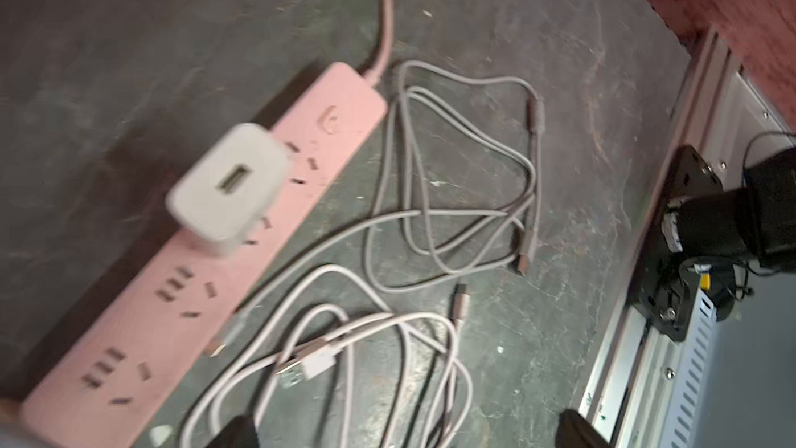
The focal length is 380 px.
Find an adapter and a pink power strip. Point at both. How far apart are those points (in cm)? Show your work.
Adapter: pixel (225, 191), depth ≈ 15.0 cm
Pink power strip: pixel (88, 410), depth ≈ 16.6 cm
Difference in the image plane ≈ 11.0 cm
Depth difference = 16.6 − 15.0 = 1.6 cm
Straight-line distance = √(difference in the image plane² + depth difference²) = √(11.0² + 1.6²) = 11.1 cm
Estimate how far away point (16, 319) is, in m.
0.18
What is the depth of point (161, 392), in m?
0.18
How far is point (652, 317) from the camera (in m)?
0.35
